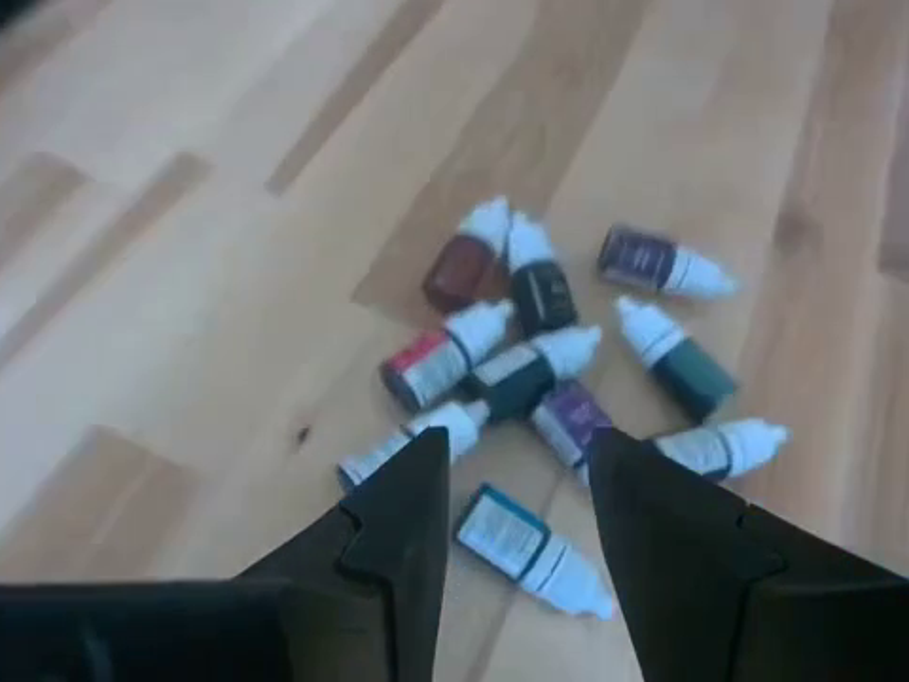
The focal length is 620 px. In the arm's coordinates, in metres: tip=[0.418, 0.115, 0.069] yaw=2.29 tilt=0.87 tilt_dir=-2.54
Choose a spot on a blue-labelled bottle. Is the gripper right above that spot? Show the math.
Blue-labelled bottle: at (531, 546)
Where the gripper would land: (465, 528)
Gap right in the image ≈ 0.017 m
Gap up in the image ≈ -0.005 m
Image right, in the arm's axes = (cos(yaw), sin(yaw)) = (cos(2.29), sin(2.29)) = (-0.659, 0.752)
Image up, in the arm's axes = (-sin(yaw), cos(yaw)) = (-0.752, -0.659)
Move = gap right × image right + gap up × image up = 0.017 × (-0.659, 0.752) + (-0.005) × (-0.752, -0.659) = (-0.007, 0.016) m
Goal = tip + move = (0.418, 0.115) + (-0.007, 0.016) = (0.411, 0.131) m
Distance to move = √((-0.007)² + 0.016²) = 0.017 m
Lined up (within 0.02 m)? 0.017 < 0.02, so yes
